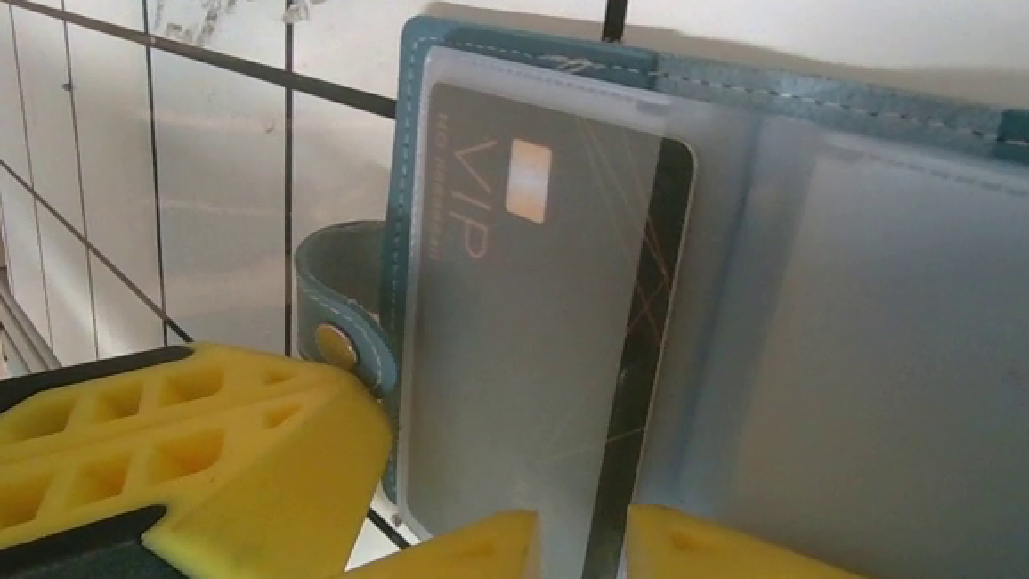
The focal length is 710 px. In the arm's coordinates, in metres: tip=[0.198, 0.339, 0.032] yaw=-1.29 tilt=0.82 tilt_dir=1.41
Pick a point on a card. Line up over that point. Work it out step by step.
Card: at (534, 346)
Spot straight below the gripper: (627, 520)
Gap right in the image ≈ -0.016 m
Gap up in the image ≈ 0.022 m
Image right, in the arm's axes = (cos(yaw), sin(yaw)) = (cos(-1.29), sin(-1.29)) = (0.277, -0.961)
Image up, in the arm's axes = (-sin(yaw), cos(yaw)) = (0.961, 0.277)
Move = gap right × image right + gap up × image up = -0.016 × (0.277, -0.961) + 0.022 × (0.961, 0.277) = (0.017, 0.021) m
Goal = tip + move = (0.198, 0.339) + (0.017, 0.021) = (0.215, 0.360) m
Length of the move = √(0.017² + 0.021²) = 0.027 m
Lined up to begin with (within 0.02 m)? 0.027 ≥ 0.02, so no
